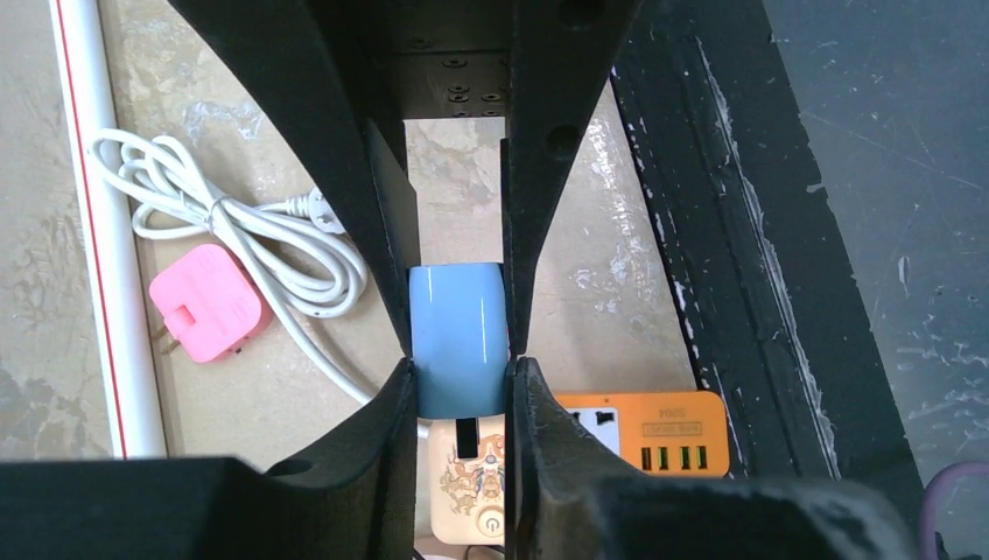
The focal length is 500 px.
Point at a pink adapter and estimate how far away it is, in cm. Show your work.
Position in the image: (211, 303)
Endpoints: (177, 260), (238, 345)
Size in the image = sqrt((238 - 177)**2 + (345 - 260)**2) = 105 px
Actual size ~ 6.8 cm
Distance = focal length * actual size / size in the image = 500 * 6.8 / 105 = 32.4 cm
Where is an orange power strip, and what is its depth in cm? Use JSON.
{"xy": [664, 428], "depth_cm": 28.1}
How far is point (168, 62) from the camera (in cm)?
34.6
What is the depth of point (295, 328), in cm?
29.7
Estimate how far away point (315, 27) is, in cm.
8.1
